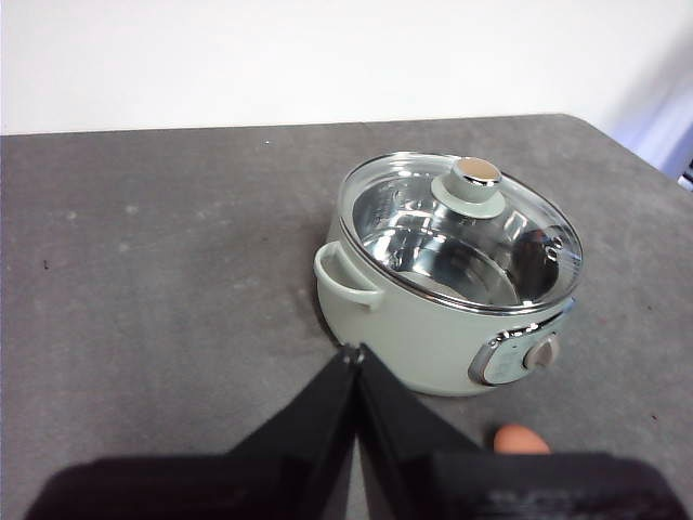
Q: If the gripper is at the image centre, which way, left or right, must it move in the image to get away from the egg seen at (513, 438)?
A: left
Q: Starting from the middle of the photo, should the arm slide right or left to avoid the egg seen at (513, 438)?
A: left
